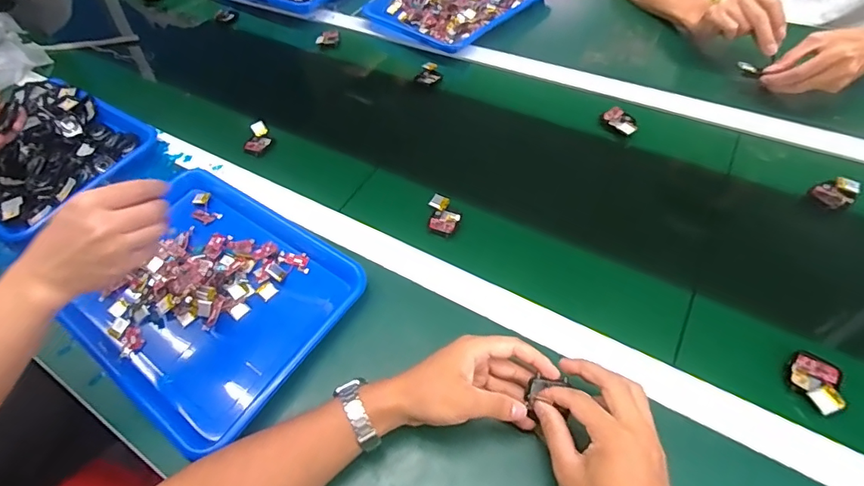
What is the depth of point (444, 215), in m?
0.607
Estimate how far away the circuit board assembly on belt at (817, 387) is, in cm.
44.3
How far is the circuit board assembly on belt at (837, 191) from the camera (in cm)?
58.3
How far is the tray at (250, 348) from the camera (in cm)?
57.5
